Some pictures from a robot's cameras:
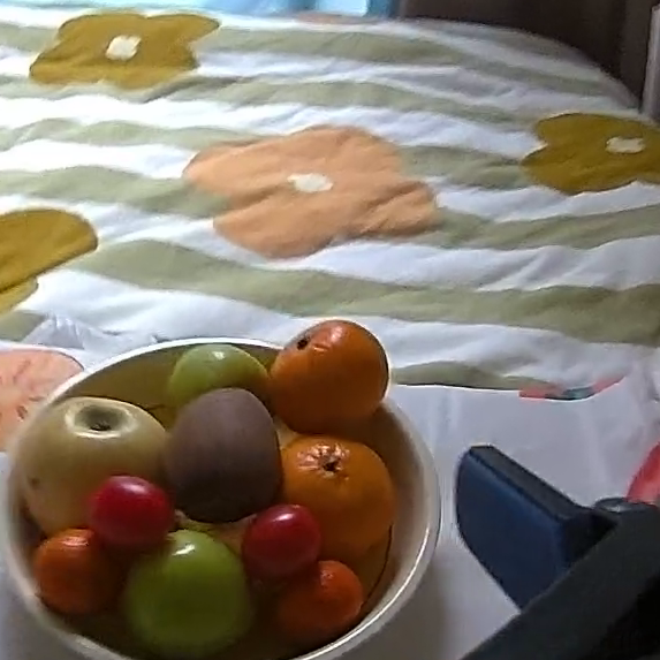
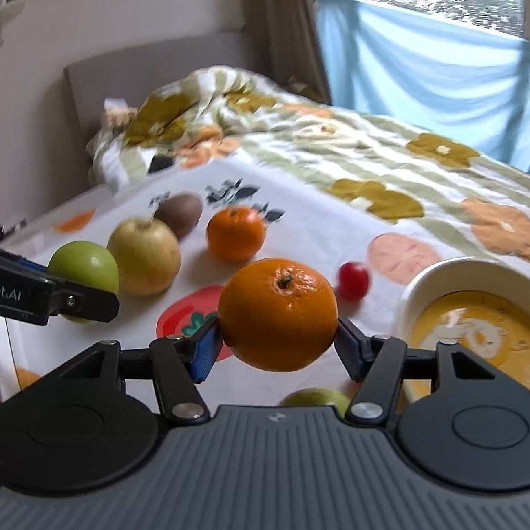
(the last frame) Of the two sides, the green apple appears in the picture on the left.
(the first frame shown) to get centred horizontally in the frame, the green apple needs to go right.
